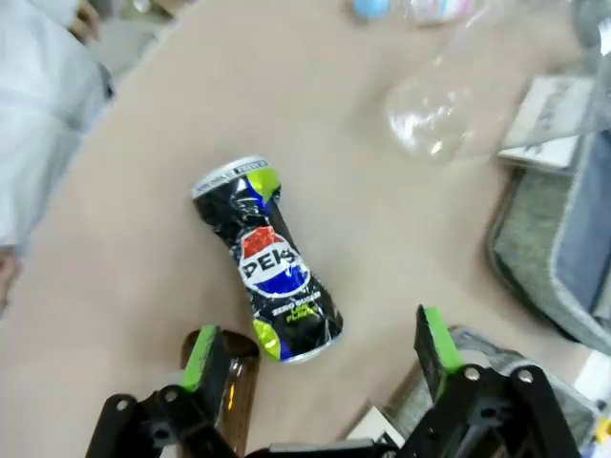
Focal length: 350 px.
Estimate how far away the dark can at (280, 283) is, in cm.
21.4
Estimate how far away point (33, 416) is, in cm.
22.4
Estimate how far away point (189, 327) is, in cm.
24.6
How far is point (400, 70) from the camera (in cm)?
26.4
